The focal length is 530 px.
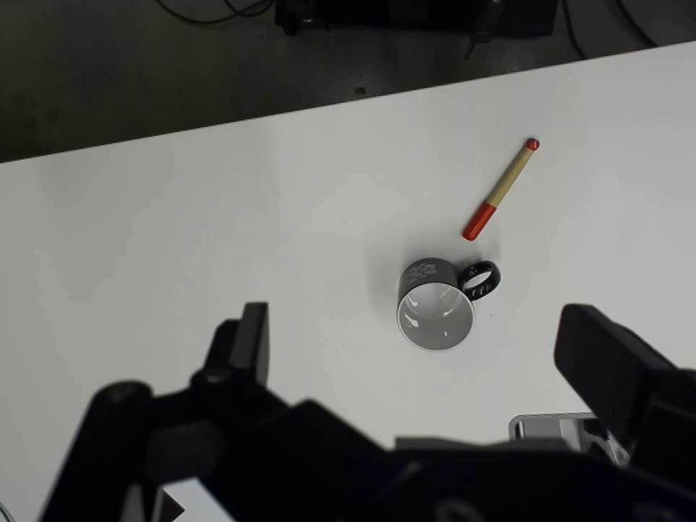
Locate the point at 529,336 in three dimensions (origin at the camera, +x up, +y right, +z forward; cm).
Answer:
(-9.7, 23.2, 69.9)

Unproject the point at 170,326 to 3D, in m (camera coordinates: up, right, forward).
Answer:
(-0.097, -0.263, 0.773)

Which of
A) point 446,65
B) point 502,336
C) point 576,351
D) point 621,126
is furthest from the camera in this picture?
point 446,65

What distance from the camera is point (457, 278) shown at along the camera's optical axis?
0.67m

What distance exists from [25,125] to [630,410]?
1859mm

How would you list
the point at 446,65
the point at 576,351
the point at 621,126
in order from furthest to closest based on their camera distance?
the point at 446,65 > the point at 621,126 > the point at 576,351

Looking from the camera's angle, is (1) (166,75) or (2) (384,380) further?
(1) (166,75)

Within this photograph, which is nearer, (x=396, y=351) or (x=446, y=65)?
(x=396, y=351)

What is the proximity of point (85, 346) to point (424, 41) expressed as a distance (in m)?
1.11

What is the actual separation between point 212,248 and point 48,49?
1.21 meters

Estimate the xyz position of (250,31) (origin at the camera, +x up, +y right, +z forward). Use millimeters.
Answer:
(628, -267, 1443)

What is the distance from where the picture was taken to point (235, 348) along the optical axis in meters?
0.13

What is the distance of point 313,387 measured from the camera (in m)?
0.77

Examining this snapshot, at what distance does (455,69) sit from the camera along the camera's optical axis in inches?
55.59

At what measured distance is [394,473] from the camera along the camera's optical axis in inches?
3.25

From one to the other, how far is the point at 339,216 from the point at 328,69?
0.88 metres

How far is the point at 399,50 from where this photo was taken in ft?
4.64

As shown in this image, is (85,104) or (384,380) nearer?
(384,380)

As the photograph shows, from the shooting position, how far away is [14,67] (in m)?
1.54

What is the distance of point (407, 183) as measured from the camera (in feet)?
2.20

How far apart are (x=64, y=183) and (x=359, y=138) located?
42.7 centimetres

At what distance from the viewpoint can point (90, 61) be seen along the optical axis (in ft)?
4.97

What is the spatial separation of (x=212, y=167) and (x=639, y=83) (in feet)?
1.69
